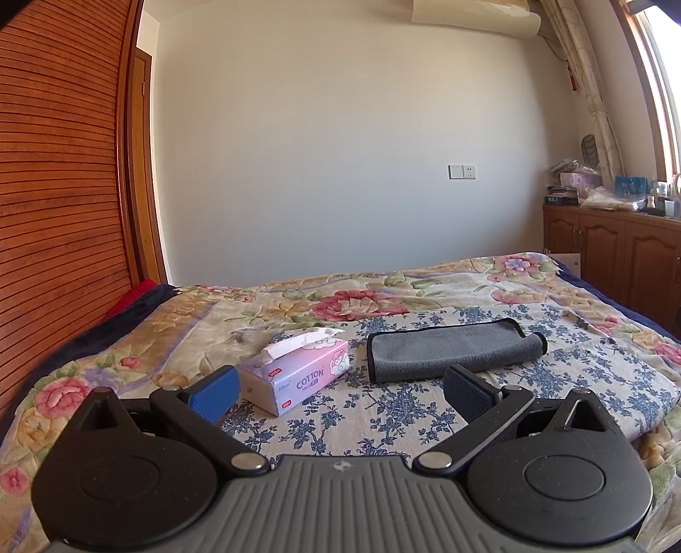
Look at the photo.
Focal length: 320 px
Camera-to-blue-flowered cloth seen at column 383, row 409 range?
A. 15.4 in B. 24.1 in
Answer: A. 15.4 in
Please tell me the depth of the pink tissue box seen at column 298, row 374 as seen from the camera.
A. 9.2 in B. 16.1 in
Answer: B. 16.1 in
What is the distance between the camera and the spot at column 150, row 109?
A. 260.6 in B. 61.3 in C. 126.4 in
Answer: B. 61.3 in
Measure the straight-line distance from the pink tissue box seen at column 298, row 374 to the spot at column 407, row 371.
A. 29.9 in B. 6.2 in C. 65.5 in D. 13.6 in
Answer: B. 6.2 in
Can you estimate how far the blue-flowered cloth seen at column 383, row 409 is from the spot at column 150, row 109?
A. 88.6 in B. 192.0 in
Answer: A. 88.6 in
